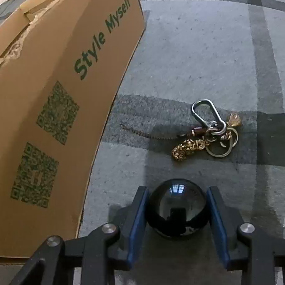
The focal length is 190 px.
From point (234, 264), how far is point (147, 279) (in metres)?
0.08

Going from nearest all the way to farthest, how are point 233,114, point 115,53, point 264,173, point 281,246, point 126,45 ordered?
point 281,246 → point 264,173 → point 233,114 → point 115,53 → point 126,45

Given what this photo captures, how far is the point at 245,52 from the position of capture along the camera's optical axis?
0.18 metres

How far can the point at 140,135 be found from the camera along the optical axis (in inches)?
6.54

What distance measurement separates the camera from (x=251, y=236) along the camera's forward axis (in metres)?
0.06

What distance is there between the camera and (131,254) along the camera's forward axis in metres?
0.07

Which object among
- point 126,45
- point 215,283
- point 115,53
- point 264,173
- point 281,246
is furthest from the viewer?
point 126,45

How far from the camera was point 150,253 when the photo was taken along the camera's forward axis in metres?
0.12

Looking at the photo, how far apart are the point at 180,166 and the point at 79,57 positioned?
0.11m

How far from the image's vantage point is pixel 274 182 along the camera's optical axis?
0.12 metres

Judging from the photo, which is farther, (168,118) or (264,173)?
(168,118)

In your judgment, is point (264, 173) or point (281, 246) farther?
point (264, 173)

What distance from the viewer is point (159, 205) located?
99mm

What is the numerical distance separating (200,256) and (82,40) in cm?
17.7

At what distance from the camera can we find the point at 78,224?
0.14 meters

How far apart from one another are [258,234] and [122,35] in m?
0.21

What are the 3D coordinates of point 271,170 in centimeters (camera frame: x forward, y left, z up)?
(12.1, -9.7, -2.2)

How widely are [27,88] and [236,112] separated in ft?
0.52

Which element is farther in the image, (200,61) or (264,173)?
(200,61)

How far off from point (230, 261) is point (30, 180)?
0.11 meters

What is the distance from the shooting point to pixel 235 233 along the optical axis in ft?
0.22

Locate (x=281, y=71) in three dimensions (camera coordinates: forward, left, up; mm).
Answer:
(157, -147, 79)

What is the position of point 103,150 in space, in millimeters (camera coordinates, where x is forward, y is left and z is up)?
(168, 35, -7)
